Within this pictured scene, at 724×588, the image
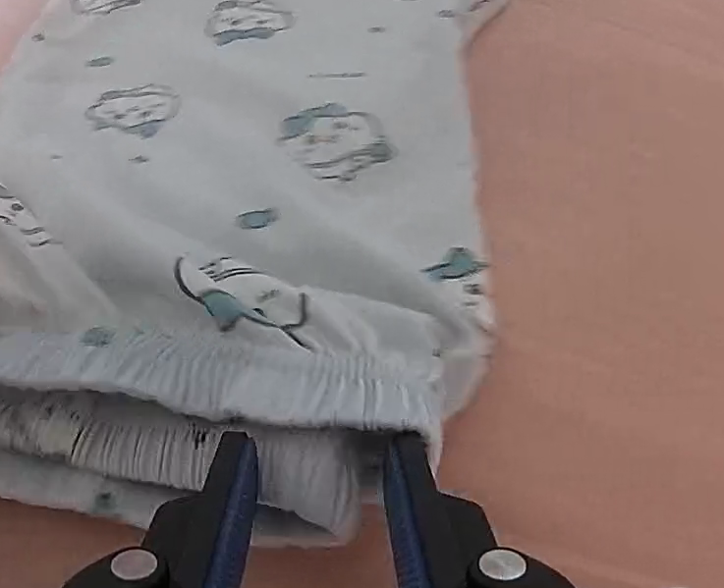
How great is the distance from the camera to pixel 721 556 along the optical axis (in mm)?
131

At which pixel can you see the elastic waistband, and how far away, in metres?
(232, 370), 0.137 metres

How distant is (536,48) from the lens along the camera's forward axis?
25.4cm

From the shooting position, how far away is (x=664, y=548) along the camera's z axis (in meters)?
0.134

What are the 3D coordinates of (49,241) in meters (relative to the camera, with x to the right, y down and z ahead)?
(-0.098, -0.016, 0.172)

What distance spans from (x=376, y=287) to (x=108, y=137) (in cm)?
12.7

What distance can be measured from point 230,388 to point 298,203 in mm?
76

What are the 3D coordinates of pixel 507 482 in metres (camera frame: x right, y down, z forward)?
(0.038, 0.048, 0.148)

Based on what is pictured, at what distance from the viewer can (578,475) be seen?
0.147m

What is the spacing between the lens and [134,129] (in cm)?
21.8

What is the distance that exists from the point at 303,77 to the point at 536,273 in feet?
0.403

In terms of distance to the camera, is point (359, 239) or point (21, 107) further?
point (21, 107)

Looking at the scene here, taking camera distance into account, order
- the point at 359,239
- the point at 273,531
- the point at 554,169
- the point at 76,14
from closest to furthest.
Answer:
the point at 273,531
the point at 359,239
the point at 554,169
the point at 76,14

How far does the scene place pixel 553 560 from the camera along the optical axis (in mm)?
135

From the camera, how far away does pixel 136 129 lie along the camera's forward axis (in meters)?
0.218

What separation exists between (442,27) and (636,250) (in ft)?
0.420

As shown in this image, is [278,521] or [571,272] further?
[571,272]

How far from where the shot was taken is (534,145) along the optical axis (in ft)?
0.711
